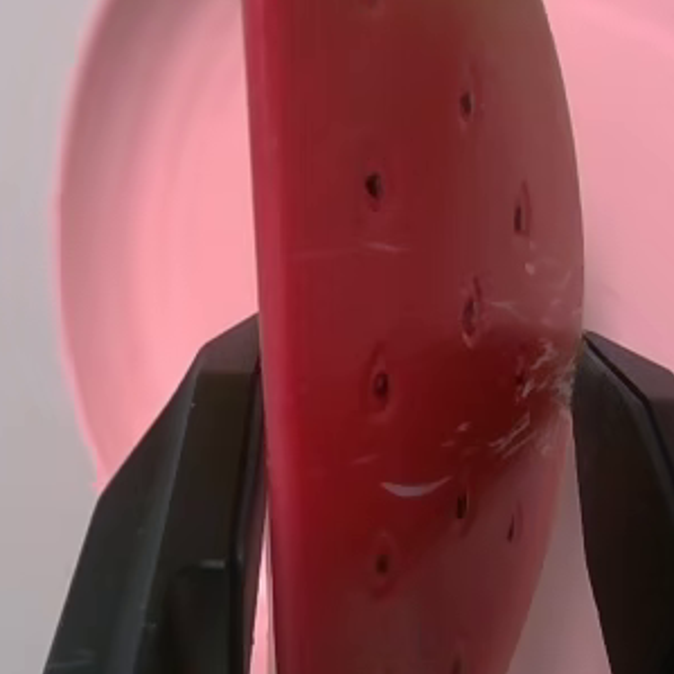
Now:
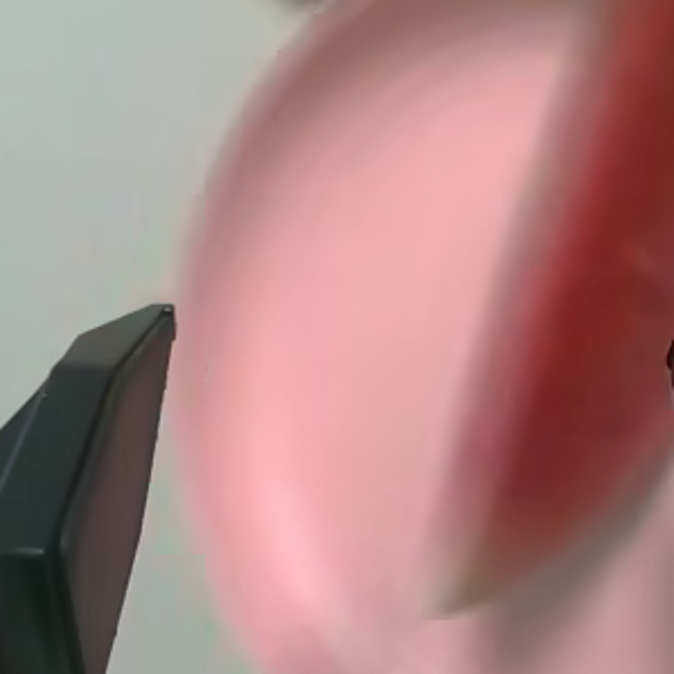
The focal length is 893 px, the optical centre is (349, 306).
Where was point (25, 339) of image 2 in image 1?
out of view
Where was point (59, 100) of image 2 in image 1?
out of view
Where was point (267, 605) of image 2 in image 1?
hidden
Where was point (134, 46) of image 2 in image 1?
out of view
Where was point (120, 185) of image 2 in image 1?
out of view
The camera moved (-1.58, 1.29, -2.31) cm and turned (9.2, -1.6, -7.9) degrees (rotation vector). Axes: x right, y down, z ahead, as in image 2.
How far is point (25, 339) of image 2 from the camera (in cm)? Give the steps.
Match in image 1: out of view, so can't triangulate
Depth by eye ≈ 30.0 cm
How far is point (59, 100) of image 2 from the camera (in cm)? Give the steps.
Match in image 1: out of view, so can't triangulate
Depth by eye ≈ 29.4 cm
